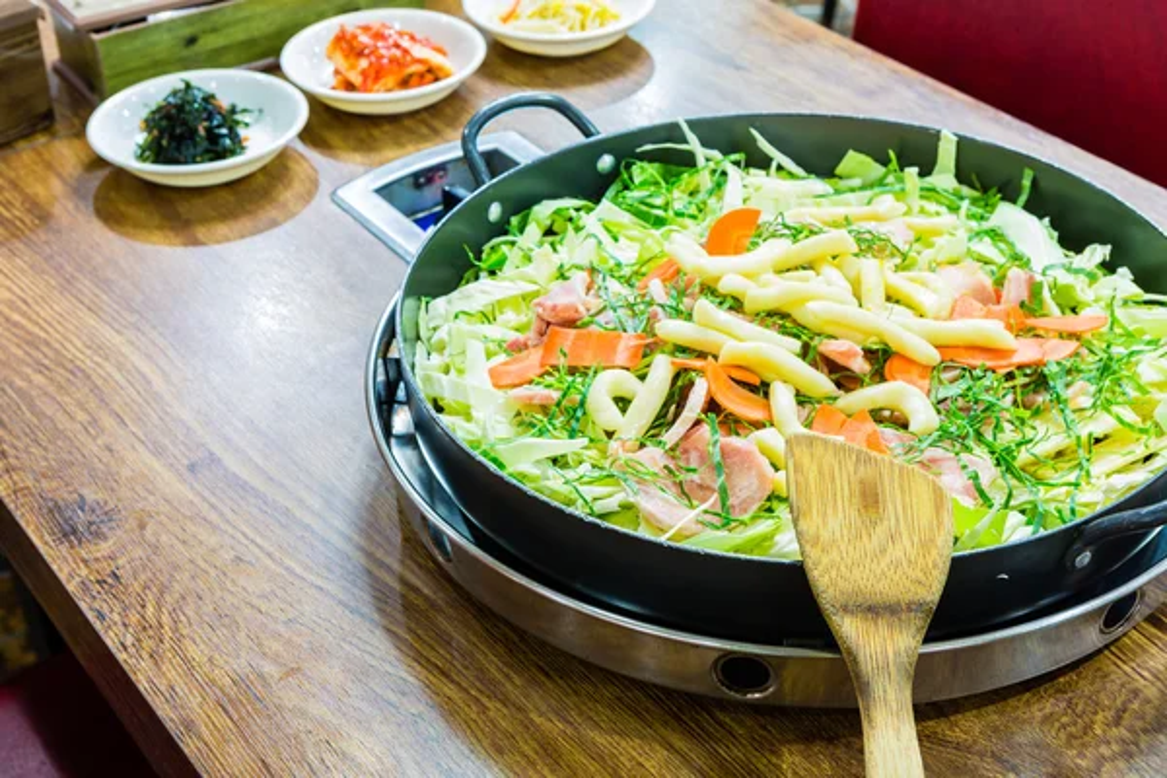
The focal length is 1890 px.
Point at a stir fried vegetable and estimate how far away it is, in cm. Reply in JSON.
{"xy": [191, 129], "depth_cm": 111.0}
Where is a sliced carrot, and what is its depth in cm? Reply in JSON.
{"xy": [592, 349], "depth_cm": 87.5}
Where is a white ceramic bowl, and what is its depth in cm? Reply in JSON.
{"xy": [228, 88], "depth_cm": 117.3}
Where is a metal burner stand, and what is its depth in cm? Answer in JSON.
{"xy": [644, 640], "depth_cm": 77.2}
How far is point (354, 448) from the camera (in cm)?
91.9
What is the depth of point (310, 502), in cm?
89.0
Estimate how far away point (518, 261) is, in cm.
96.5
